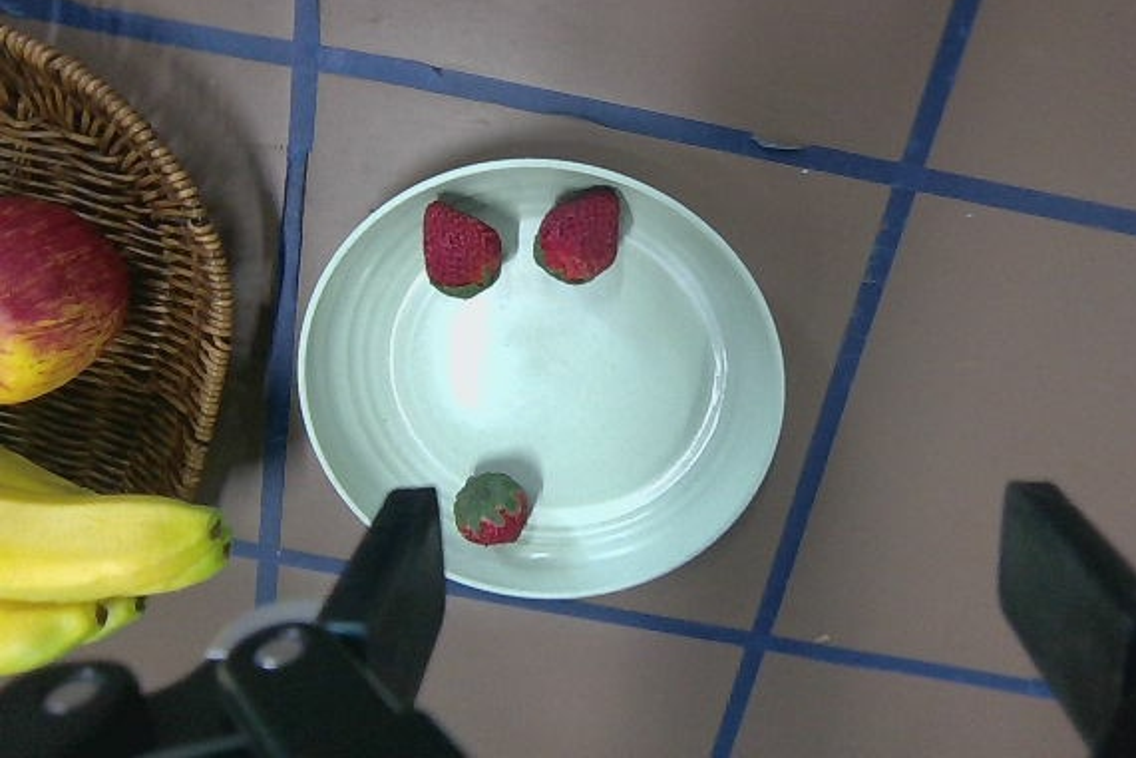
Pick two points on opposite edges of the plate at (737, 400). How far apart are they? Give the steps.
Real span ≈ 19.6 cm
Edges: (341, 245), (745, 508)
Span in the image = √((745 − 341)² + (508 − 245)²) = 482 px
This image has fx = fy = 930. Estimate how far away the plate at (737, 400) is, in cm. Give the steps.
Depth = focal length × real span ÷ span in the image = 930 × 19.6 ÷ 482 = 37.8 cm
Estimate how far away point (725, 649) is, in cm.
45.2
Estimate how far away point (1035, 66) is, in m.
0.350
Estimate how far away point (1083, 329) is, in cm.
38.7
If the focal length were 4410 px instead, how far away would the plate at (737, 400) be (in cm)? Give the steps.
Depth = focal length × real span ÷ span in the image = 4410 × 19.6 ÷ 482 = 179.3 cm
